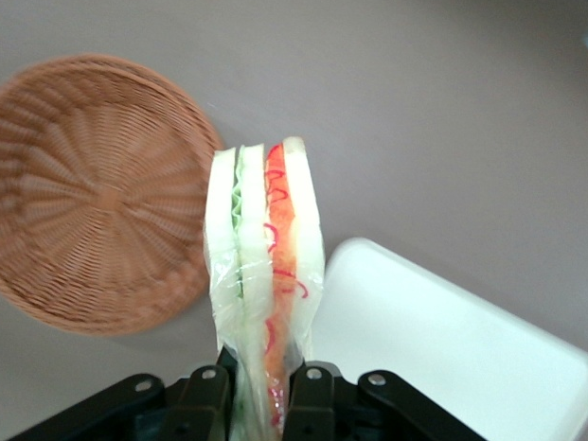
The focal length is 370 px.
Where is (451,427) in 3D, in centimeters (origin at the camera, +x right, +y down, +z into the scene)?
(4.0, 5.2, 9.1)

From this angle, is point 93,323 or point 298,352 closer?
point 298,352

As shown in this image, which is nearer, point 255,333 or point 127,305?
point 255,333

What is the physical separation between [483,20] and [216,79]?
1.039 feet

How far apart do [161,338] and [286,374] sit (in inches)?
14.79

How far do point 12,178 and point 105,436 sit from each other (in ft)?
1.405

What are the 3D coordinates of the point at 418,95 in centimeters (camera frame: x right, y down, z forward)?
(14.6, -14.7, 43.2)

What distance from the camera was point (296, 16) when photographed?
1.392ft

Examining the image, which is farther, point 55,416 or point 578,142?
point 578,142

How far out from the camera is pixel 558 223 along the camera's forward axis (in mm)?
444

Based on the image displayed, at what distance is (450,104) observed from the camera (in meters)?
0.433

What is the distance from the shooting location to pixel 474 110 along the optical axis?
0.434m

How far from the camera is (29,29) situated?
422 millimetres

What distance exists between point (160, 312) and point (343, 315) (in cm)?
21.1

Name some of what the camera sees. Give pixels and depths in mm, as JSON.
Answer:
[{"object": "cream tray", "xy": [442, 345], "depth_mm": 449}, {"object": "reddish-brown wicker basket", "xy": [92, 194], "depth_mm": 422}, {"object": "sandwich", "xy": [265, 251], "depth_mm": 133}]

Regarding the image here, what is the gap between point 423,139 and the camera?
0.435 m

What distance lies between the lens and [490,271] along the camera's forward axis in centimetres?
44.6

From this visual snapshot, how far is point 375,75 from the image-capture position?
1.410 ft
